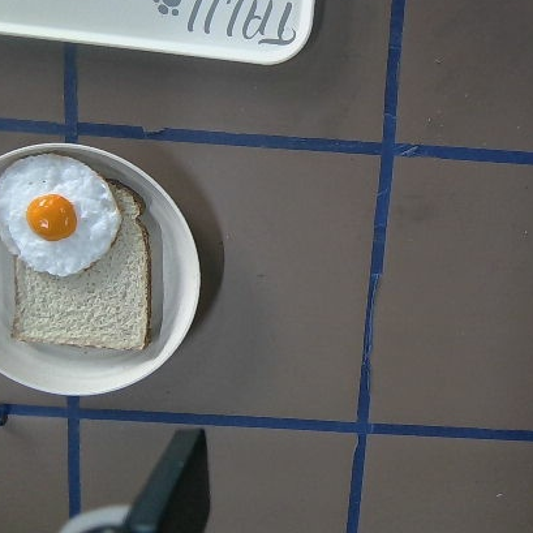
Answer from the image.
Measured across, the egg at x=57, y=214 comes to 9.1 cm.
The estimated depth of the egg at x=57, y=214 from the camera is 44.1 cm.
